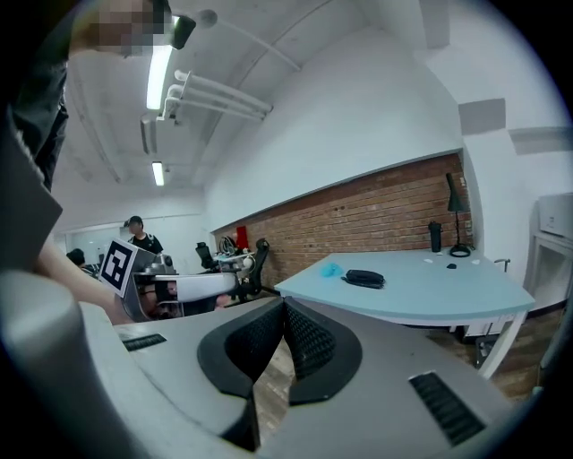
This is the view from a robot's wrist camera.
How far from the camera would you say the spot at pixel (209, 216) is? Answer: 3.849 m.
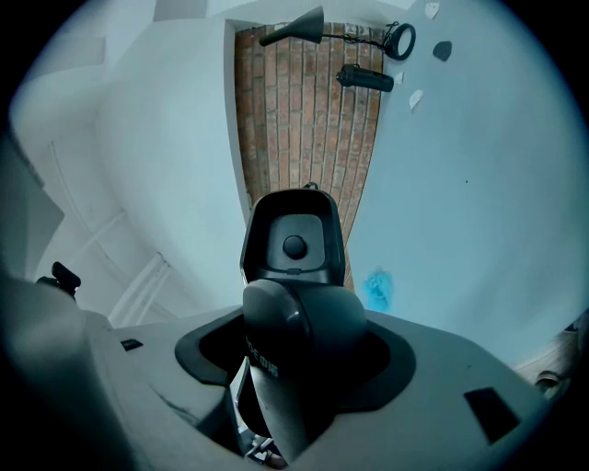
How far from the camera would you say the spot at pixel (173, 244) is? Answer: 1.093 m.
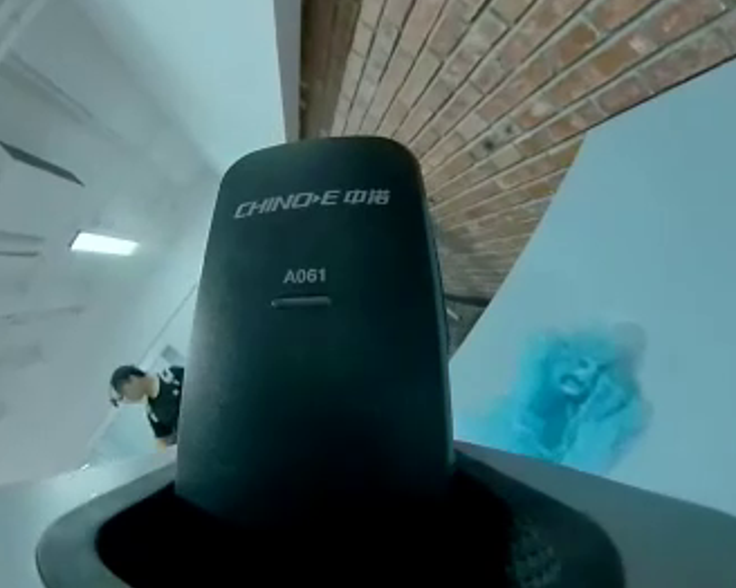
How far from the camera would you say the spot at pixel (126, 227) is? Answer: 3.350 m.
